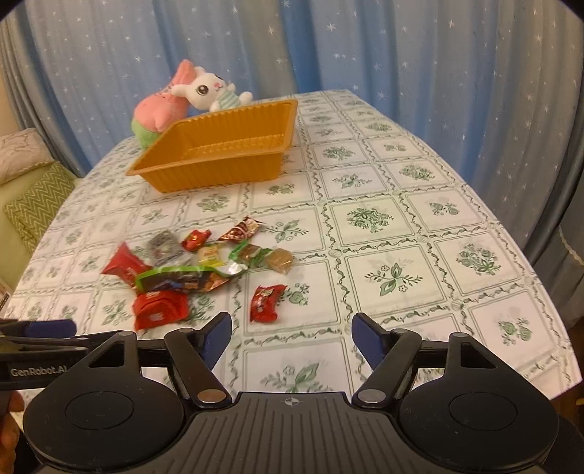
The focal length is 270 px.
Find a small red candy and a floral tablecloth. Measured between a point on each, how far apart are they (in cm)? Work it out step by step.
Small red candy: at (265, 303), depth: about 23.1 cm
Floral tablecloth: at (383, 219), depth: about 30.2 cm
Gap in the image plane: about 15.3 cm
Depth gap = 30.2 - 23.1 = 7.1 cm
Distance = sqrt(gap in the image plane^2 + depth gap^2) = sqrt(15.3^2 + 7.1^2) = 16.9 cm
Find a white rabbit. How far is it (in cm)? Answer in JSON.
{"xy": [206, 89], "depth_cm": 54.6}
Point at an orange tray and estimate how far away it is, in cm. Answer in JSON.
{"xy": [219, 160], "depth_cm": 35.5}
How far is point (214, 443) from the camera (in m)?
0.041
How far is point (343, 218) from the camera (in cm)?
31.3
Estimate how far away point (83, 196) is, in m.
0.496
